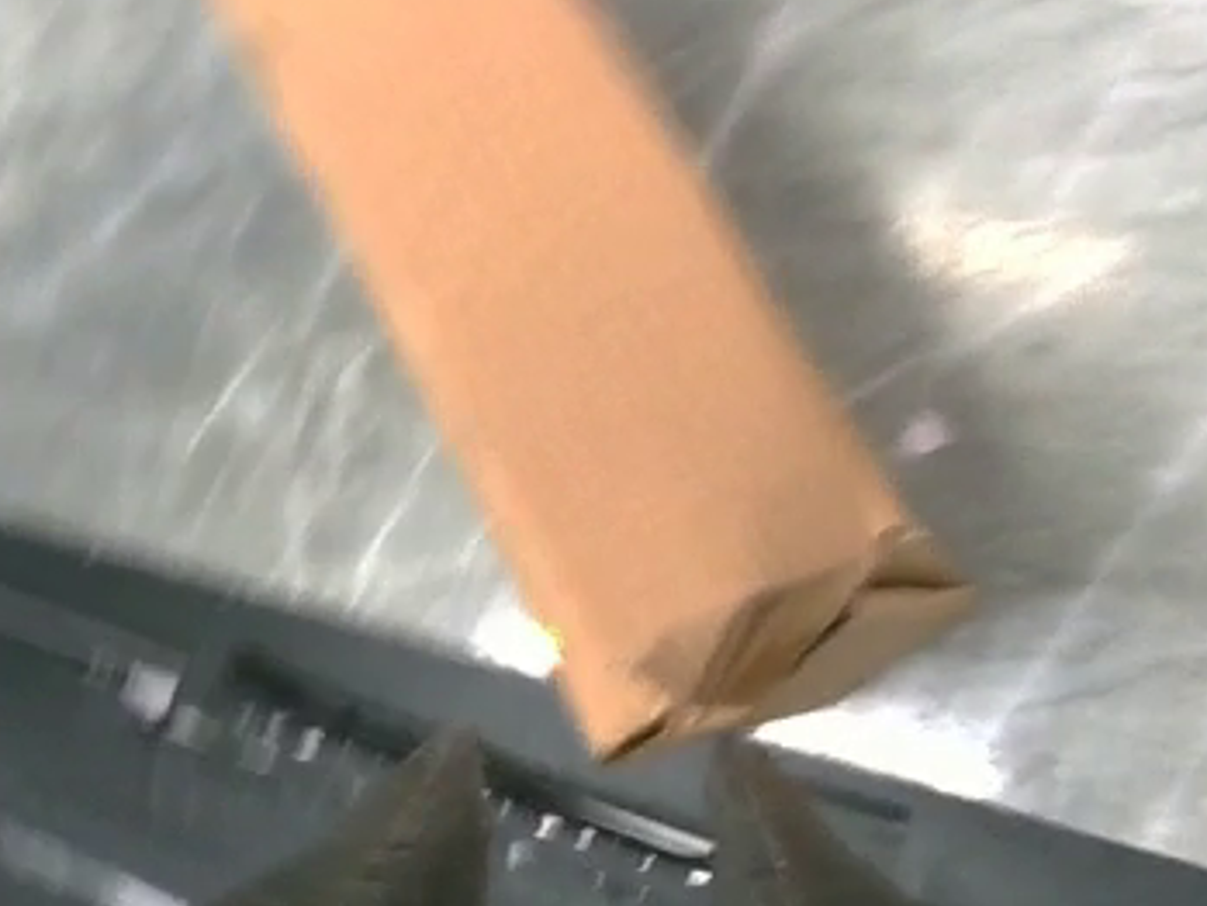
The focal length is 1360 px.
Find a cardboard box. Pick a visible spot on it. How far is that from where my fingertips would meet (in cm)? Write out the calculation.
Where the fingertips would meet: pixel (592, 769), depth ≈ 14.9 cm
Cardboard box: pixel (721, 558), depth ≈ 20.1 cm
Forward = object depth - fingertip depth = 20.1 - 14.9 = 5.2 cm
Right of the fingertips ≈ 1.7 cm
Down from the fingertips ≈ -2.5 cm
Straight-line distance = √(forward² + right² + down²) = √(5.2² + 1.7² + (-2.5)²) = 6.0 cm
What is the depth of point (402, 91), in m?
0.226
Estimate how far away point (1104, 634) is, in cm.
27.2
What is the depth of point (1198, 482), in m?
0.263
